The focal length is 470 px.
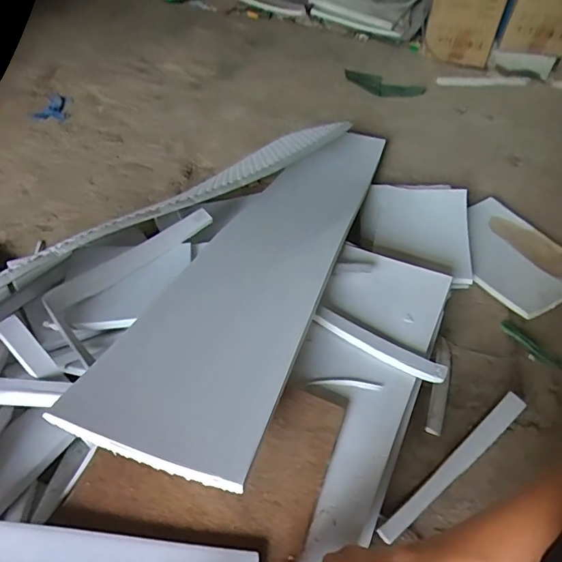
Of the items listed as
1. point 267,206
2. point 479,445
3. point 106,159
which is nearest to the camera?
point 479,445

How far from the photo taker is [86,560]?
16.10 inches

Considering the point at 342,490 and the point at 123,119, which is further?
the point at 123,119

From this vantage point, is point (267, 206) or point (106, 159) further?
point (106, 159)

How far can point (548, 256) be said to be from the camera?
2.810 ft

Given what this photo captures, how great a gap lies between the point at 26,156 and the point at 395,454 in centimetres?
87.8

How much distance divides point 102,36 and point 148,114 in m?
0.27

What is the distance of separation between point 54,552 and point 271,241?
0.52 meters

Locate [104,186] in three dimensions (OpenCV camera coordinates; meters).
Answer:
(-0.339, -0.182, 0.904)

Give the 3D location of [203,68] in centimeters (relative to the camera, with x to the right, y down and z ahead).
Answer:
(-20.8, -57.0, 126.2)

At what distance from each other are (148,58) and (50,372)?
1.02m

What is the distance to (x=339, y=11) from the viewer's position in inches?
60.13

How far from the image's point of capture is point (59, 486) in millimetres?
493

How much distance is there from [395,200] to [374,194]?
4.5 cm

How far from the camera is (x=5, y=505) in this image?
463 millimetres

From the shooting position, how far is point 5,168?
2.994 feet

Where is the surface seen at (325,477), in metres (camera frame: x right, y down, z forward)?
(0.046, 0.204, 0.488)

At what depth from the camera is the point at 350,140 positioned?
1.00 meters

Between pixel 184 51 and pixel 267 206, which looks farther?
pixel 184 51

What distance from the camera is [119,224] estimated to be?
0.60 metres

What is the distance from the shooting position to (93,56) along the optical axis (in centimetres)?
117.6

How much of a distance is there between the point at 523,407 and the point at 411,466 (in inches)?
7.10

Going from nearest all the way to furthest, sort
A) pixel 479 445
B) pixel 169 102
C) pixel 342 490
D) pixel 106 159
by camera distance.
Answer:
pixel 342 490, pixel 479 445, pixel 106 159, pixel 169 102
